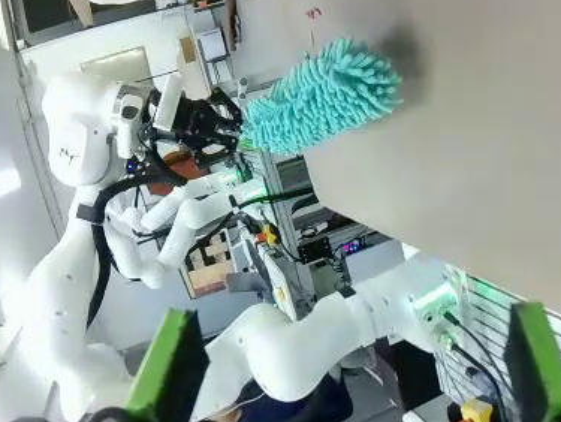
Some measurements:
Work out how far the surface at (474, 298) is from the camera's viewpoint. Give it in cm.
Roughly 88.9 centimetres.
Can you tell how far the surface at (530, 380) is from the camera? Give it in cm.
Roughly 10.2 centimetres.
Has the surface at (391, 380) got more than 120 centimetres of space between it and the camera?
Yep.
How far into the scene is the surface at (524, 358), counting from the camera? Give it in cm.
Roughly 10.8 centimetres.
